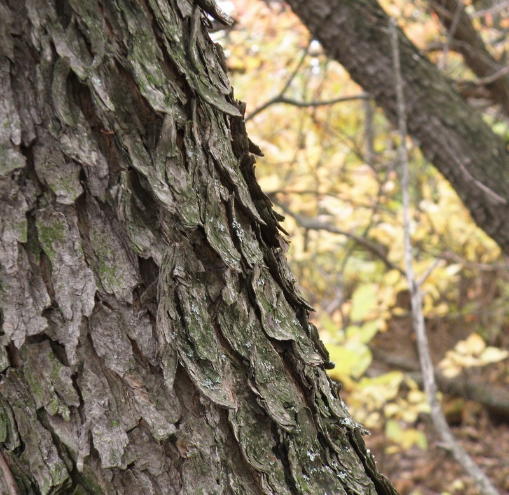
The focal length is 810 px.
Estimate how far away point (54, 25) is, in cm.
91.3
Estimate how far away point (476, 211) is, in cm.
157.7
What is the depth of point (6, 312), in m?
0.924
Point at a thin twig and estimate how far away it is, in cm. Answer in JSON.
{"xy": [336, 230], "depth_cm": 185.8}
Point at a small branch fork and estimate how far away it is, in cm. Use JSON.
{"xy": [301, 103], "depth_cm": 180.7}
